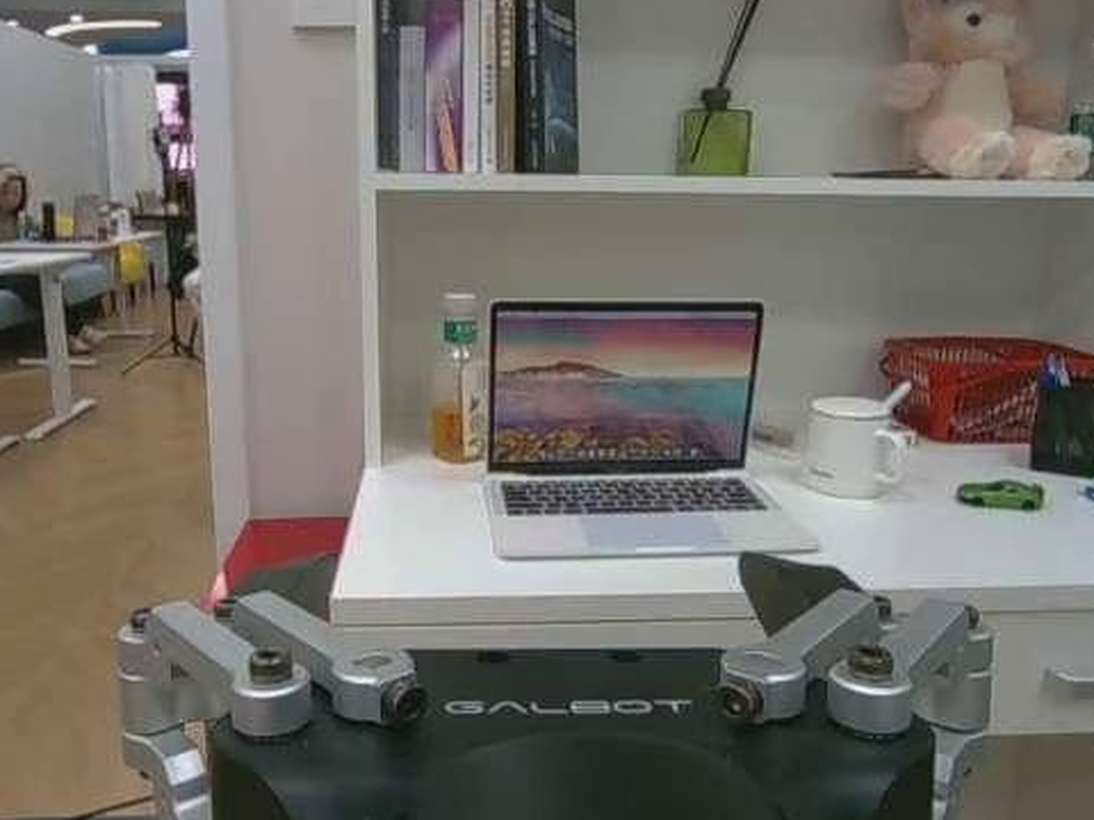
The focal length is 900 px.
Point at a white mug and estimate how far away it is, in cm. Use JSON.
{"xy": [858, 449], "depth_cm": 97.0}
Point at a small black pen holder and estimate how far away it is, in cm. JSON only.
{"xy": [1070, 427], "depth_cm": 105.1}
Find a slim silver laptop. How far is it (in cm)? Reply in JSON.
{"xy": [618, 399], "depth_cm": 99.7}
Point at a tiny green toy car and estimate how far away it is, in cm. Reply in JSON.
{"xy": [988, 495], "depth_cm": 96.0}
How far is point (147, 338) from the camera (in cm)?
589.6
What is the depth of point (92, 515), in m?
2.926
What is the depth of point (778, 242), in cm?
128.2
